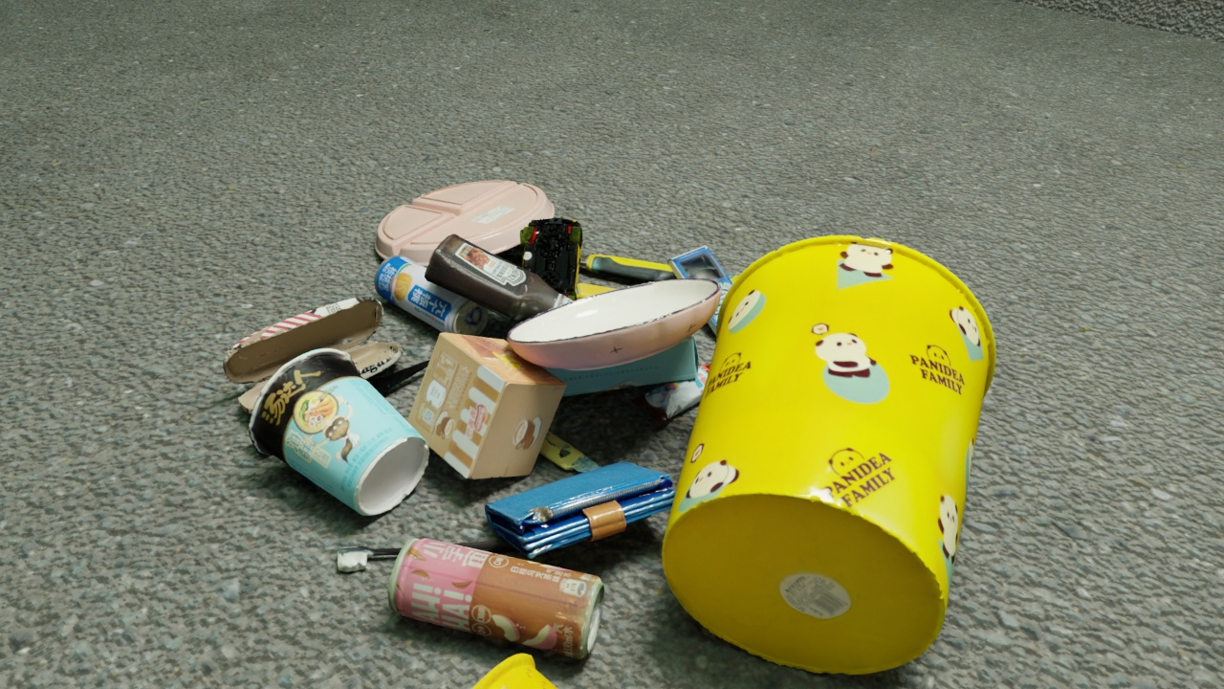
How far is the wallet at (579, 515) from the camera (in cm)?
70.2
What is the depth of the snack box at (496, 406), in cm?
76.3
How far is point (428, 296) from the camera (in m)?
0.934
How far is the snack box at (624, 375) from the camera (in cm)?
86.9
